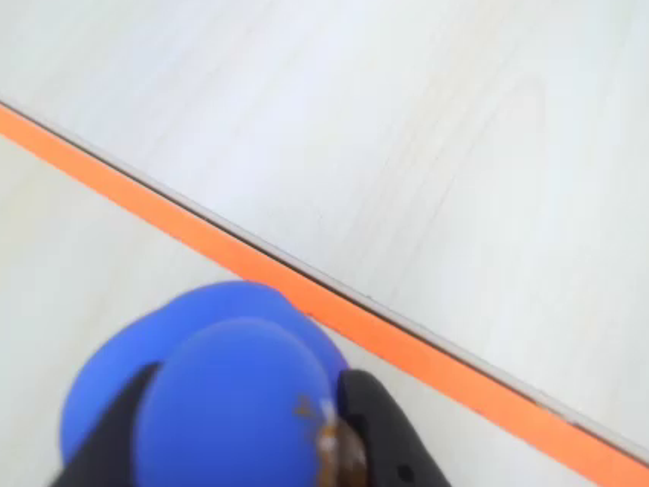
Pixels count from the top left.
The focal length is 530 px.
For the log: distance between the spot at pixel x=414, y=310 and the spot at pixel x=72, y=132 (cm)?

14.1 cm

If I'm looking through this camera, how far away is the spot at pixel x=400, y=304 (cm)?

15.6 cm

Give me the depth of the spot at pixel x=454, y=278. In cm, please.

15.9 cm

How much extra distance from the camera does the spot at pixel x=451, y=147 have compared with the spot at pixel x=642, y=449 (cm)?

4.7 cm

depth of the spot at pixel x=529, y=241
In cm, please.

16.4 cm

